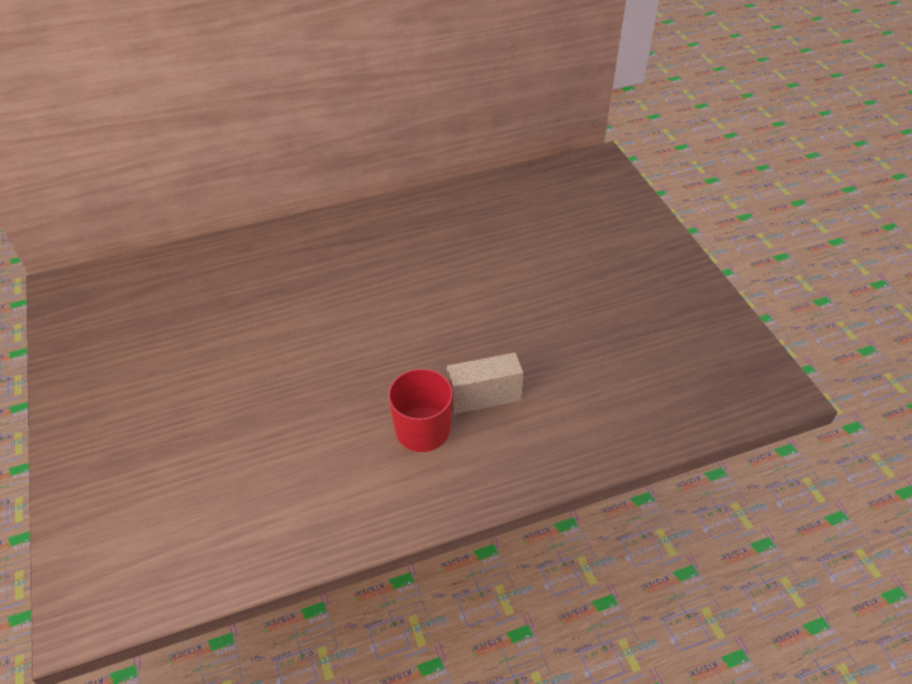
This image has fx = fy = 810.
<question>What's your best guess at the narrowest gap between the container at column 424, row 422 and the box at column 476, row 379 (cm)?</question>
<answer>0.8 cm</answer>
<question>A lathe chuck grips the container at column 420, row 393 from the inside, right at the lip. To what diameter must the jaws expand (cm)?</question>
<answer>7.5 cm</answer>
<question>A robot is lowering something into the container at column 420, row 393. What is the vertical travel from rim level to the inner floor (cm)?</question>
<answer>7.4 cm</answer>
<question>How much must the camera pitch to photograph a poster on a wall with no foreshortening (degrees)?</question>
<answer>49 degrees</answer>
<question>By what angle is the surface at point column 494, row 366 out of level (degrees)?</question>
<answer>0 degrees</answer>
